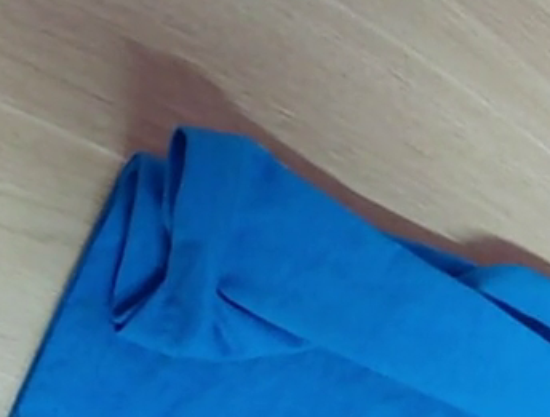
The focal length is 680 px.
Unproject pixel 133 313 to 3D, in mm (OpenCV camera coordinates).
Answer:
(-44, 33, 205)

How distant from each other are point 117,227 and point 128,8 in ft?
0.245

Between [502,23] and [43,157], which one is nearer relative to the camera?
[43,157]

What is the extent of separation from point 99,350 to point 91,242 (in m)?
0.036

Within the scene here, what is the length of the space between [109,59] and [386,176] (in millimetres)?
109

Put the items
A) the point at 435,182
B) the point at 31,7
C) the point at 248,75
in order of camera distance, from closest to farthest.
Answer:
1. the point at 31,7
2. the point at 248,75
3. the point at 435,182

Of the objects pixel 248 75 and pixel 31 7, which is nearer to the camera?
pixel 31 7

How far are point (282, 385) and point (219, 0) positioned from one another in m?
0.137

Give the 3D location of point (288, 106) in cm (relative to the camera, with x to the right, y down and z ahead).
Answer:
(0.5, -3.6, 23.7)

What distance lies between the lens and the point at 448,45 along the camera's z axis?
26.3 centimetres

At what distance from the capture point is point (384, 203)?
0.817 feet

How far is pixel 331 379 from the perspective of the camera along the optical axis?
23.8cm

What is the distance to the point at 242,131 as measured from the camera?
0.230 m

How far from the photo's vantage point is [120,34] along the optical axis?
0.218 metres

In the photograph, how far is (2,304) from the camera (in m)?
0.201

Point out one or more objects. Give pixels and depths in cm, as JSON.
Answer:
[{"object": "folded blue cloth", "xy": [352, 406], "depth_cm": 24.1}]

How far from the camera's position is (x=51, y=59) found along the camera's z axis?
210 millimetres

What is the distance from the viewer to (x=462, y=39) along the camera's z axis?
10.47 inches
